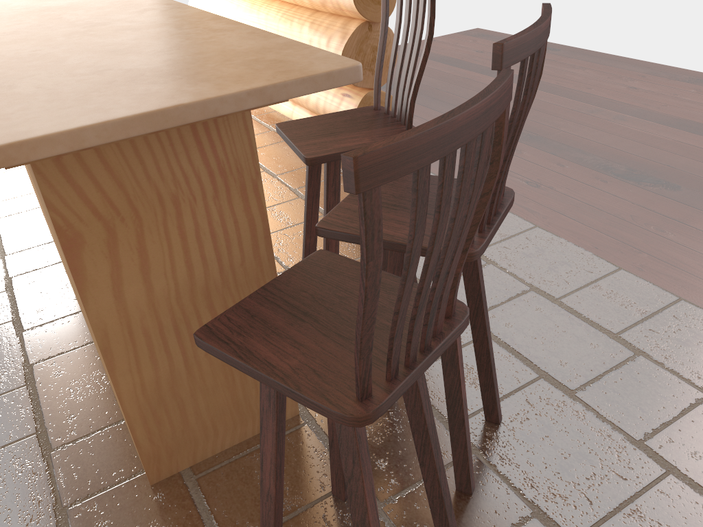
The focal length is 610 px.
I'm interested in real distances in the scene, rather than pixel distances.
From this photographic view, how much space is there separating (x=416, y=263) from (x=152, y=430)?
130 cm

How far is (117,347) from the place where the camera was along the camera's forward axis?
5.49ft

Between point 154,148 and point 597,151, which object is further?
point 597,151

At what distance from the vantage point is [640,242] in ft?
9.76

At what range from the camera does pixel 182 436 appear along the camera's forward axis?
1.93 metres

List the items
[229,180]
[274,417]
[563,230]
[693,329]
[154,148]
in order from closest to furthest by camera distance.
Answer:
[274,417] → [154,148] → [229,180] → [693,329] → [563,230]

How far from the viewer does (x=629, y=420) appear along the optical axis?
2032 millimetres

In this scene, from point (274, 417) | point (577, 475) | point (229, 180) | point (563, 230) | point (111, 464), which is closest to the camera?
point (274, 417)

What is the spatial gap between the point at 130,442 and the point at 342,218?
1.18 m

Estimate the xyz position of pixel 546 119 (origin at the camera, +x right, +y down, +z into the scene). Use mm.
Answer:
(1443, -1067, 4515)

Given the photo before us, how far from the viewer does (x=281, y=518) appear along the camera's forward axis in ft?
4.99

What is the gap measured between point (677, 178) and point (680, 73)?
88.5 inches

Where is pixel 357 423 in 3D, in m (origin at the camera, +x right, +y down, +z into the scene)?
(0.01, 0.26, 0.99)

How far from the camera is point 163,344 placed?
1.75 meters

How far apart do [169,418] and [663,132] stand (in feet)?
12.4

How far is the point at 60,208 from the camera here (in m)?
1.44

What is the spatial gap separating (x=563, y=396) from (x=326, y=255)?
1.19m

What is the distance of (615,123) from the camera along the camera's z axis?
435cm

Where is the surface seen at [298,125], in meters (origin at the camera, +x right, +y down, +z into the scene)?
(-0.19, -0.50, 2.21)

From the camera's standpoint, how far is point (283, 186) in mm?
3835

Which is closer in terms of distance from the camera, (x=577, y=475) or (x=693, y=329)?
(x=577, y=475)

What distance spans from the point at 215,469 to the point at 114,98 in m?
1.27

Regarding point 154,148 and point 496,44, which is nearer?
point 496,44
